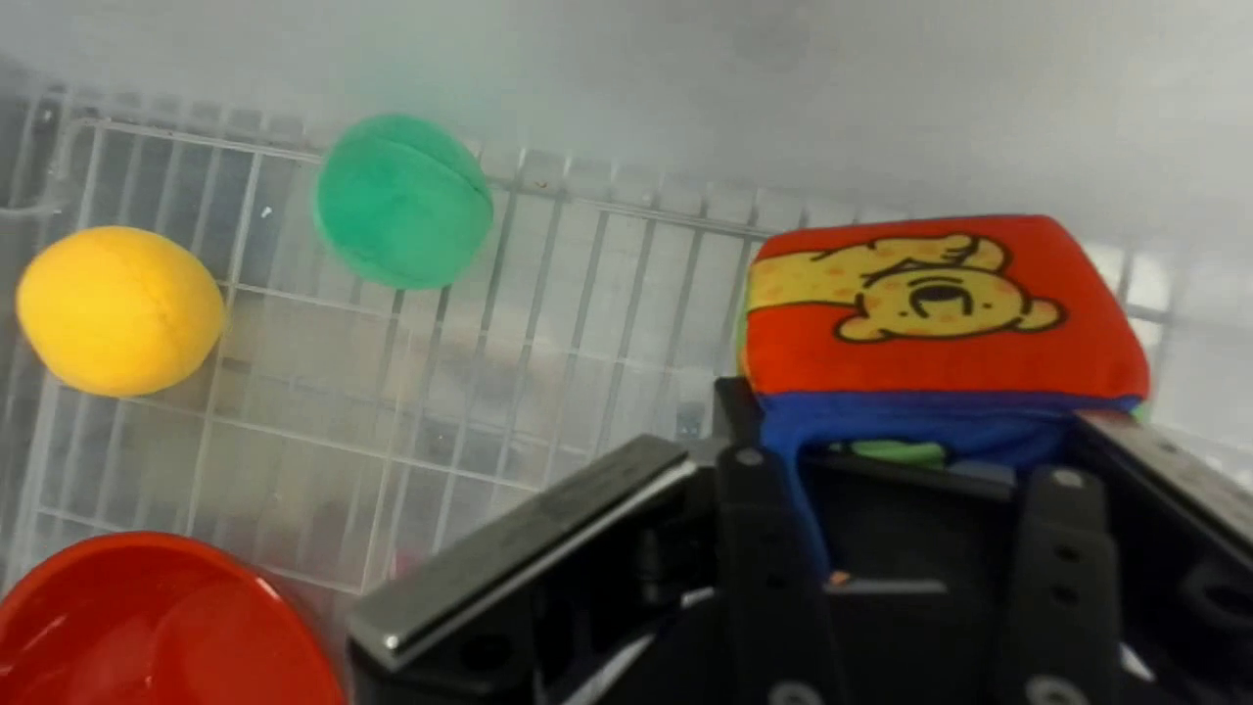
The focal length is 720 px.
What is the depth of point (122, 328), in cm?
26.1
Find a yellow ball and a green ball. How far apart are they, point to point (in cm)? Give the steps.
Yellow ball: pixel (121, 311), depth ≈ 26.1 cm
Green ball: pixel (404, 202), depth ≈ 25.0 cm
Difference across the image ≈ 11.2 cm
Depth difference = 26.1 − 25.0 = 1.1 cm
Total distance = √(difference across the image² + depth difference²) = √(11.2² + 1.1²) = 11.3 cm
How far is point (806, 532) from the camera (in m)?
0.10
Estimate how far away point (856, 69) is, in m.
0.19
